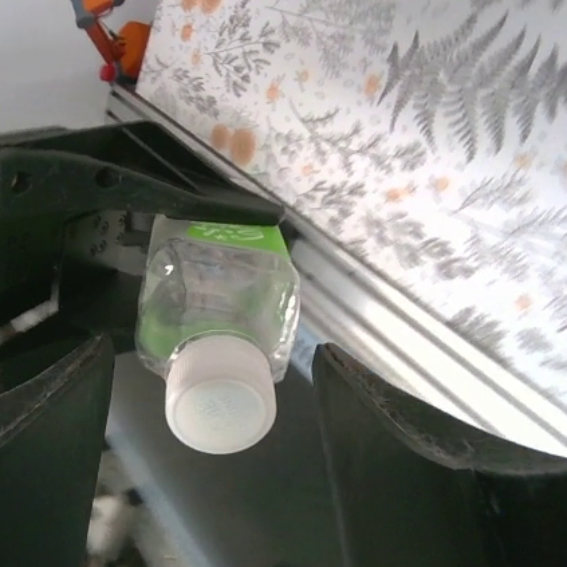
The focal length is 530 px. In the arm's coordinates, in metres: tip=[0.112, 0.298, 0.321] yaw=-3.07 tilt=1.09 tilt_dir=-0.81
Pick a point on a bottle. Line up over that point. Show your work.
Bottle: at (220, 290)
Where the gripper would land: (212, 349)
Offset right in the image ≈ -0.018 m
Offset up in the image ≈ 0.013 m
Image right, in the arm's axes = (cos(yaw), sin(yaw)) = (cos(-3.07), sin(-3.07)) = (-0.997, -0.072)
Image up, in the arm's axes = (-sin(yaw), cos(yaw)) = (0.072, -0.997)
Move = offset right · image right + offset up · image up = -0.018 · (-0.997, -0.072) + 0.013 · (0.072, -0.997) = (0.019, -0.012) m
Target = tip + move = (0.112, 0.298) + (0.019, -0.012) = (0.131, 0.286) m
Distance to move = √(0.019² + (-0.012)²) = 0.022 m
Lined up before the move (within 0.02 m)? 0.022 ≥ 0.02, so no
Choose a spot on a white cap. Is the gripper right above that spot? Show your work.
White cap: at (220, 388)
Where the gripper would land: (212, 349)
Offset right in the image ≈ 0.006 m
Offset up in the image ≈ -0.009 m
Image right, in the arm's axes = (cos(yaw), sin(yaw)) = (cos(-3.07), sin(-3.07)) = (-0.997, -0.072)
Image up, in the arm's axes = (-sin(yaw), cos(yaw)) = (0.072, -0.997)
Move = offset right · image right + offset up · image up = 0.006 · (-0.997, -0.072) + (-0.009) · (0.072, -0.997) = (-0.007, 0.009) m
Target = tip + move = (0.112, 0.298) + (-0.007, 0.009) = (0.105, 0.307) m
Distance to move = √((-0.007)² + 0.009²) = 0.011 m
Lined up (within 0.02 m)? 0.011 < 0.02, so yes
